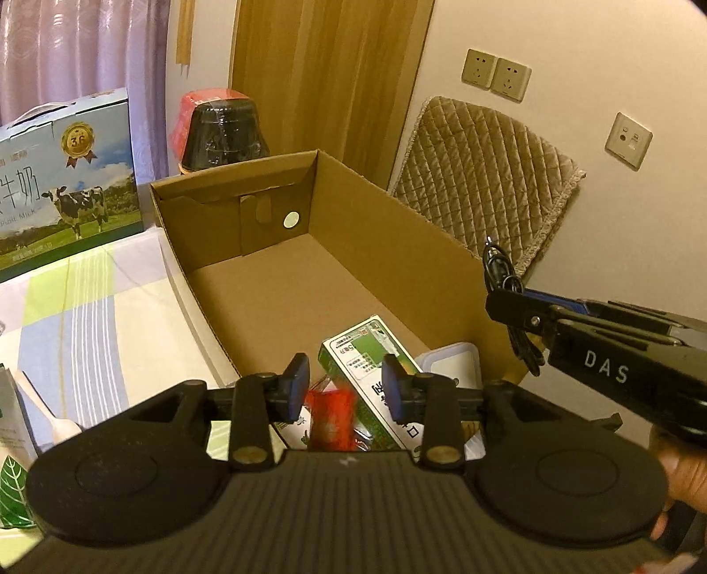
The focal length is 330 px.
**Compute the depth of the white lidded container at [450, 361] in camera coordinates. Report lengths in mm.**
264 millimetres

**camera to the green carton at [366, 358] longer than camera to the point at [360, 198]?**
nope

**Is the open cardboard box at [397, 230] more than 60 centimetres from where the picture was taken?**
nope

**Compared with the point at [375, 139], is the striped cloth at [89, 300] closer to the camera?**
yep

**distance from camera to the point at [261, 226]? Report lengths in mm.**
391 millimetres

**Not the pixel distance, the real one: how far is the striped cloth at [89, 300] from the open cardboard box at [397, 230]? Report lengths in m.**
0.358 metres

